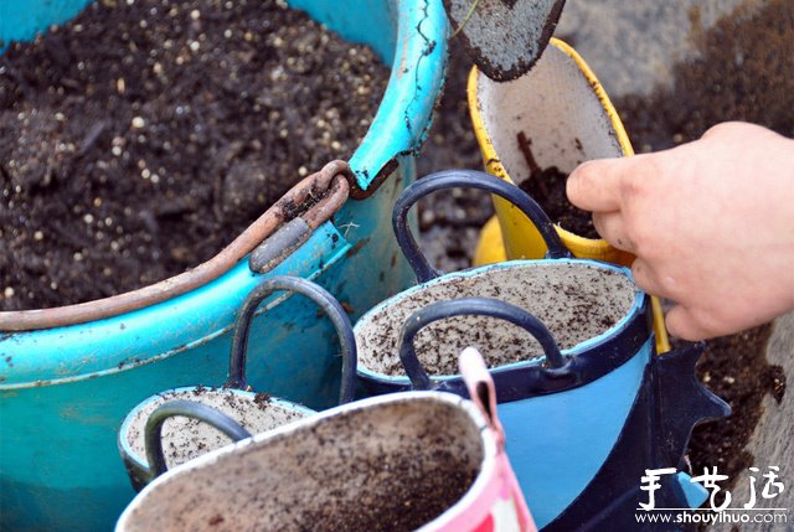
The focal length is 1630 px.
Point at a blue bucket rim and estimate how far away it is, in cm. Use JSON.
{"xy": [515, 365], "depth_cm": 63.3}
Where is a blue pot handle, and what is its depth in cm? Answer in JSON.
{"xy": [468, 184], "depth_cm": 67.0}
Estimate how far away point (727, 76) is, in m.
0.94
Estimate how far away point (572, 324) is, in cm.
70.1
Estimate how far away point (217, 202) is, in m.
0.86
